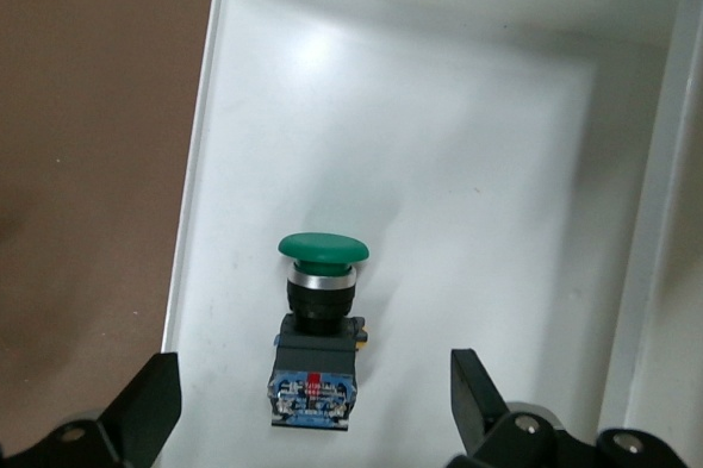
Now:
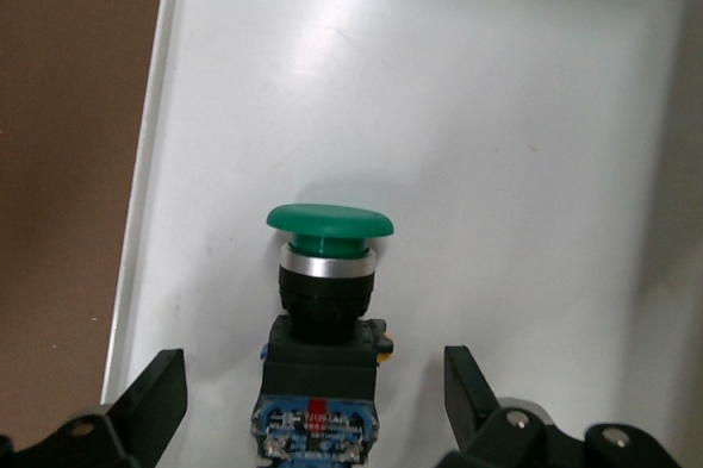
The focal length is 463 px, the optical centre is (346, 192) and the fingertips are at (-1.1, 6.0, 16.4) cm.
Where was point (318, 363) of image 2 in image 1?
[314, 348]
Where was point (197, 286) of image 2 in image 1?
[226, 291]
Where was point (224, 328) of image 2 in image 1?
[246, 321]
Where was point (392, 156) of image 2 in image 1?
[371, 195]
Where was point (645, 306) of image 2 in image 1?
[559, 306]
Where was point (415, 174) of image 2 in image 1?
[389, 208]
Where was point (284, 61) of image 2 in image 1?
[290, 125]
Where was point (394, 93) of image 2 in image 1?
[374, 149]
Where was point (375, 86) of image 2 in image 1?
[359, 143]
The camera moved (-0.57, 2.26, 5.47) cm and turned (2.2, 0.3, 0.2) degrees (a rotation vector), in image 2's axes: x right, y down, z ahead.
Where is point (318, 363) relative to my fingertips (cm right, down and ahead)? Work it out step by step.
In image 1: (314, 348)
Lens distortion: small
Without the rotation = (314, 348) rotated by (-2.2, -0.3, -0.2) degrees = (312, 368)
Disparity in x = 312 - 318 = -6 px, too small to triangulate
Depth ≈ 12.9 cm
Right of the camera = (x - centre x) · depth / focal length = (318 - 346) · 12.9 / 463 = -0.8 cm
Down from the camera = (y - centre y) · depth / focal length = (363 - 192) · 12.9 / 463 = 4.8 cm
From the fingertips = (right, down, depth) - fingertips = (-0.8, 4.8, 12.9) - (-1.1, 6.0, 16.4) = (0.3, -1.2, -3.5) cm
Would the fingertips close on that exact spot? maybe
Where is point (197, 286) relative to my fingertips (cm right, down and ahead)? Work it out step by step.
In image 1: (226, 291)
Lens distortion: small
Without the rotation = (226, 291) rotated by (-2.2, -0.3, -0.2) degrees = (223, 310)
Disparity in x = 223 - 197 = 26 px
Pixels from centre = 223 - 346 = -123 px
Depth = (focal length · move right - pixels from centre · move ahead) / disparity = (463 · (-0.57) - (-123) · 5.47) / 26 = (-263.91 - (-672.81)) / 26 = 408.9 / 26 = 15.7 cm
Right of the camera = (x - centre x) · depth / focal length = (197 - 346) · 15.7 / 463 = -5.1 cm
Down from the camera = (y - centre y) · depth / focal length = (286 - 192) · 15.7 / 463 = 3.2 cm
From the fingertips = (right, down, depth) - fingertips = (-5.1, 3.2, 15.7) - (-1.1, 6.0, 16.4) = (-4.0, -2.8, -0.7) cm
Would the fingertips close on that exact spot? no
